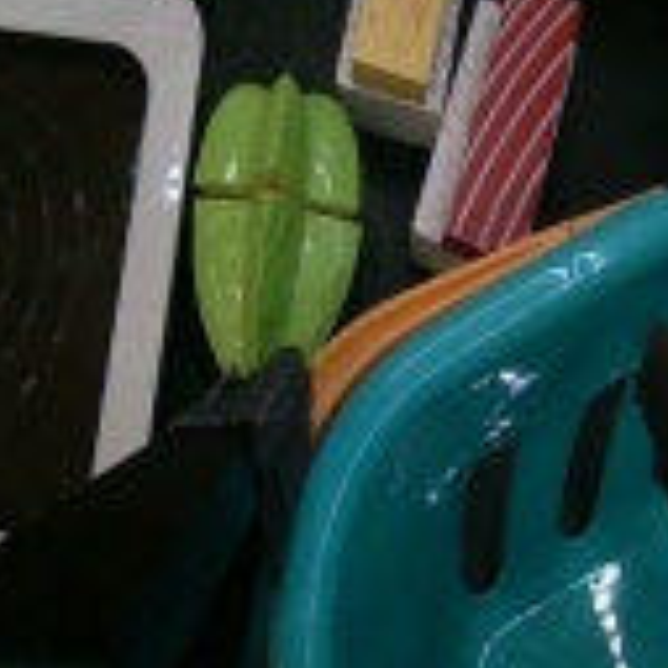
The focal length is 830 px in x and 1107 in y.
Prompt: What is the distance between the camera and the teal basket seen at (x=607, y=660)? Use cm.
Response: 27.6cm

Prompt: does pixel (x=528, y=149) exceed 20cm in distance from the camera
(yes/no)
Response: yes

